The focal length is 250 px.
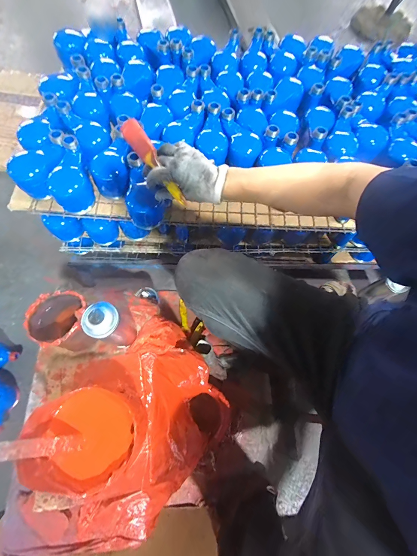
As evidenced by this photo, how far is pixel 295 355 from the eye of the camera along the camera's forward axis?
46.8 centimetres

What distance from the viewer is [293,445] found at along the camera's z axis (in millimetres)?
734

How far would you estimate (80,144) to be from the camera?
1.974 ft

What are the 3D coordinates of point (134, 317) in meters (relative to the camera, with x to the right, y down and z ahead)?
(-0.179, 0.095, 0.616)

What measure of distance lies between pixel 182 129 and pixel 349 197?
1.577 ft

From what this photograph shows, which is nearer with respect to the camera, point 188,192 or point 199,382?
point 188,192

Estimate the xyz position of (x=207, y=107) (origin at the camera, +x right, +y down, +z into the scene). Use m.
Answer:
(-0.003, -0.442, 0.661)

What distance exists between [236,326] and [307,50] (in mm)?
863

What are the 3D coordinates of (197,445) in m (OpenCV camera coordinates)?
(-0.027, 0.411, 0.627)

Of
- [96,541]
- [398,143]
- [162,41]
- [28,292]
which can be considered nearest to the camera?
[96,541]

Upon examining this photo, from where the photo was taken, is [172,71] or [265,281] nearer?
[265,281]

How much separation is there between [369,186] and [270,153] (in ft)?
1.28

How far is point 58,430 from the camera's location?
449 mm

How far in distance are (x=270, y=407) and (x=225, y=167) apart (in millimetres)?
692

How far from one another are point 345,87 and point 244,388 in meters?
0.95

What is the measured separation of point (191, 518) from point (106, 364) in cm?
42.2

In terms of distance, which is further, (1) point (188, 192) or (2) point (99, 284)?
(2) point (99, 284)

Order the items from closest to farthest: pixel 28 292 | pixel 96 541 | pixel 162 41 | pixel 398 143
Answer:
1. pixel 96 541
2. pixel 398 143
3. pixel 162 41
4. pixel 28 292

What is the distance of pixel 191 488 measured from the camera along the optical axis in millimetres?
685

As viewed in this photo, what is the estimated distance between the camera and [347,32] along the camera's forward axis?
1568 millimetres

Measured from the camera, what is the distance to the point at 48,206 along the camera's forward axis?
622 millimetres

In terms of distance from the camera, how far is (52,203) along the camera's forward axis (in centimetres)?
61.9

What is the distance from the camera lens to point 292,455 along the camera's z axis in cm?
72.6
